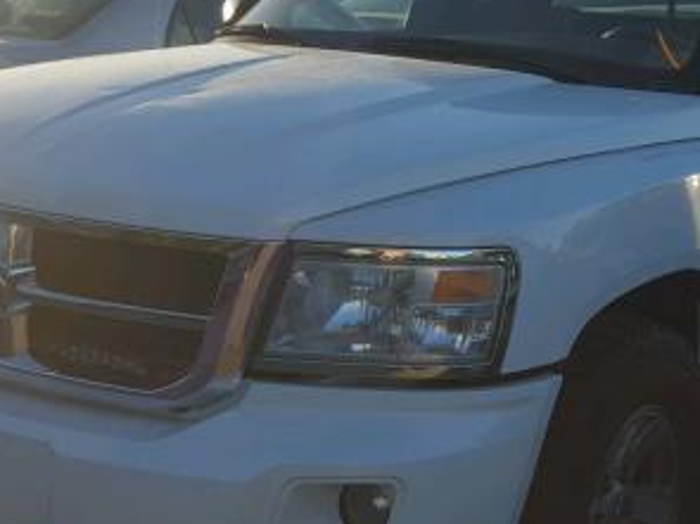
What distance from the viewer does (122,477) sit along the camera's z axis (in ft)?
8.58

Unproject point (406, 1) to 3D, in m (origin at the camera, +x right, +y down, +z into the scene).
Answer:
(0.17, -0.78, 4.26)

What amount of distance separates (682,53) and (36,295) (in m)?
1.80

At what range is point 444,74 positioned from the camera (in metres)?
3.56

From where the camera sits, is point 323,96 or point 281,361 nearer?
point 281,361

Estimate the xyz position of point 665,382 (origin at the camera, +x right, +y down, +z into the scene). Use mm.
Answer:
(702, 269, 3164)

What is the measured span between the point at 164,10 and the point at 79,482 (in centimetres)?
472

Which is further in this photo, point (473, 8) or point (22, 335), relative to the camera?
point (473, 8)

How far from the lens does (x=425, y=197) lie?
9.03 ft

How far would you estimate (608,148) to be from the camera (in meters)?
3.13

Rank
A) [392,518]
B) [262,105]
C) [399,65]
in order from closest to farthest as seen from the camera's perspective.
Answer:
[392,518] < [262,105] < [399,65]

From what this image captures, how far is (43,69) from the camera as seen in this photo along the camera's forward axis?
3726 millimetres

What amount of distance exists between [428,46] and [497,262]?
1.29 meters

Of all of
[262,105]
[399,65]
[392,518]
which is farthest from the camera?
[399,65]

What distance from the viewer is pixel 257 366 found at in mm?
2655

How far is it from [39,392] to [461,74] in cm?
134

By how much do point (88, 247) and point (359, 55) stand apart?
4.29ft

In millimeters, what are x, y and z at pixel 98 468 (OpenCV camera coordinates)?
(-454, 374, 2638)

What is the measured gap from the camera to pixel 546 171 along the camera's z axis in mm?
2954

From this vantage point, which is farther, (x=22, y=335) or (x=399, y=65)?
(x=399, y=65)

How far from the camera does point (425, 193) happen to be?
2.76 metres

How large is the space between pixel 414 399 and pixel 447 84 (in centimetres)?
105

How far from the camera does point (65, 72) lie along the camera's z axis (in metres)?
3.65
